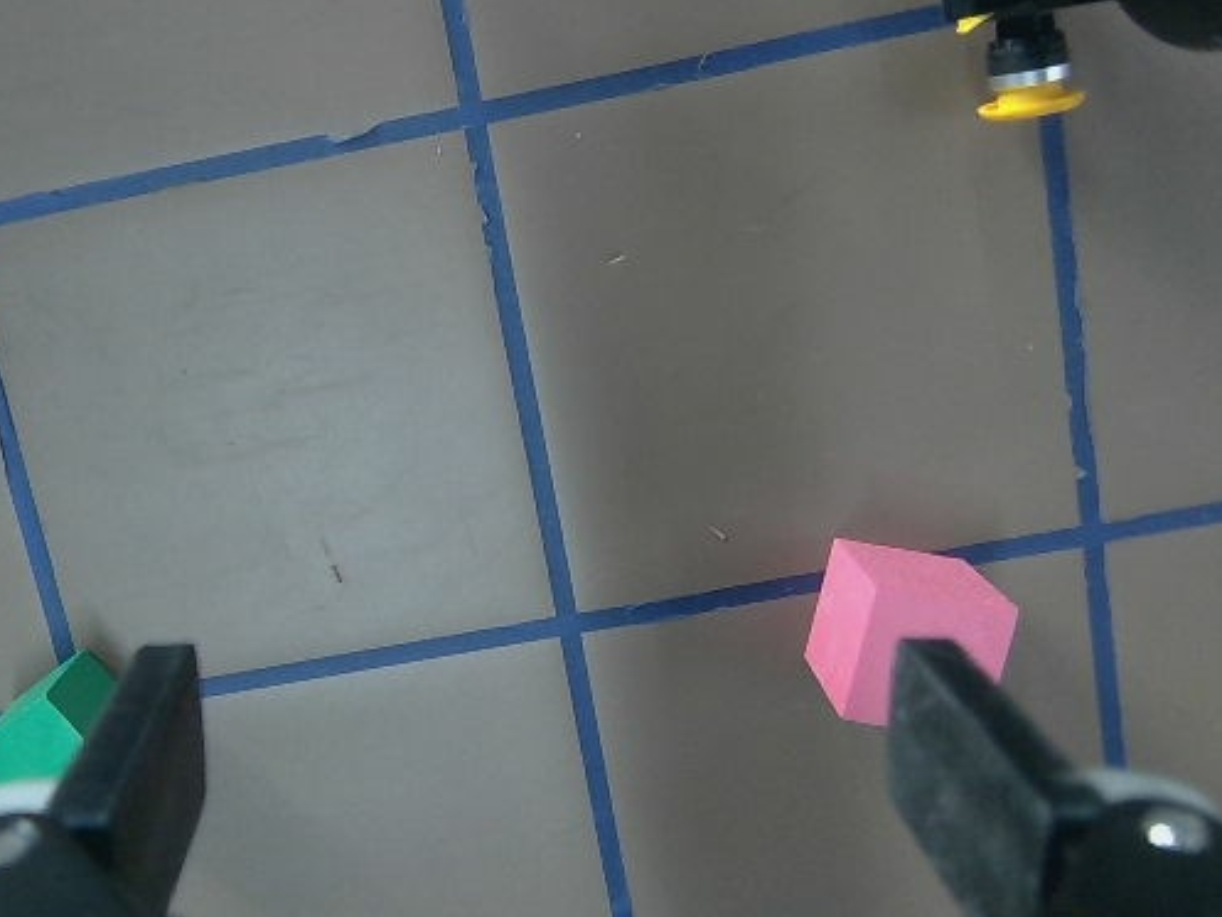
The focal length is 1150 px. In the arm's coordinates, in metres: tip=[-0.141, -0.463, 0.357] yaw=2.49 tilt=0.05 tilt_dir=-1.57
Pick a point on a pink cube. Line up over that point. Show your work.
Pink cube: pixel (888, 596)
Spot straight below the gripper: (531, 335)
Gap right in the picture ≈ 0.142 m
Gap up in the picture ≈ -0.098 m
Picture right, in the arm's axes = (cos(yaw), sin(yaw)) = (cos(2.49), sin(2.49)) = (-0.795, 0.606)
Picture up, in the arm's axes = (-sin(yaw), cos(yaw)) = (-0.606, -0.795)
Move = gap right × picture right + gap up × picture up = 0.142 × (-0.795, 0.606) + (-0.098) × (-0.606, -0.795) = (-0.054, 0.164) m
Target = tip + move = (-0.141, -0.463) + (-0.054, 0.164) = (-0.195, -0.299) m
Distance to move = √((-0.054)² + 0.164²) = 0.173 m
Lined up before the move (within 0.02 m)? 0.173 ≥ 0.02, so no
